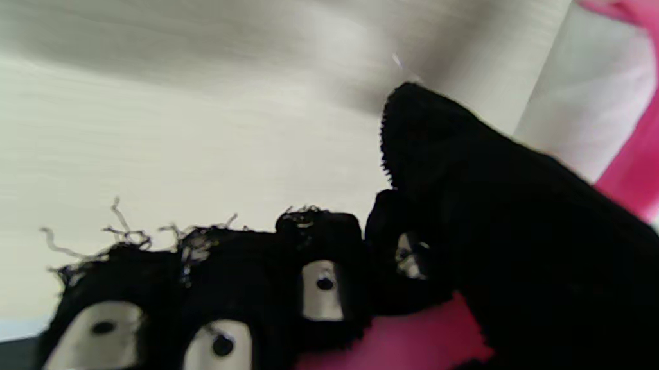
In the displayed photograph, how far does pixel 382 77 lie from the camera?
0.16 m

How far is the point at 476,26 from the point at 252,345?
14.3cm

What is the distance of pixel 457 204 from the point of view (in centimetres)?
7.5

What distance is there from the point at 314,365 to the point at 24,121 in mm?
147

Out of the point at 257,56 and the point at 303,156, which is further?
the point at 303,156

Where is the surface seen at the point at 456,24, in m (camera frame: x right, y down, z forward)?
(0.049, -0.063, 0.141)

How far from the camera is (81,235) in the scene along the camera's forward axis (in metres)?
0.21

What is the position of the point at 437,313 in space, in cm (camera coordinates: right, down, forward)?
(2.5, 3.0, 8.1)

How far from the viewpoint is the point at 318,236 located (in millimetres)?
92

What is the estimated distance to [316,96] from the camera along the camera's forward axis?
156 mm

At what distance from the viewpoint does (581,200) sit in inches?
2.56

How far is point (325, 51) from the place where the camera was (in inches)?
5.43

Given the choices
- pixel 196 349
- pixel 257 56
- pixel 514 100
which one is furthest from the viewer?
pixel 514 100

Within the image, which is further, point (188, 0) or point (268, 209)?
point (268, 209)

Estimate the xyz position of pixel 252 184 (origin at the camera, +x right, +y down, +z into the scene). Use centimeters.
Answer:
(-4.5, 0.0, 20.3)

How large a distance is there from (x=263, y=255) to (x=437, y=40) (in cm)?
11.4

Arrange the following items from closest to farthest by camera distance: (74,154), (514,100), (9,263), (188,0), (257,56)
(188,0)
(257,56)
(74,154)
(514,100)
(9,263)

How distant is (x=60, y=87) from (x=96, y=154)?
3.9 centimetres

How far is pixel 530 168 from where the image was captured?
2.89 inches

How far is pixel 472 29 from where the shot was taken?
0.14m

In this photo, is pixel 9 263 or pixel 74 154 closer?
pixel 74 154

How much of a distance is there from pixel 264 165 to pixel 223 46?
0.246ft
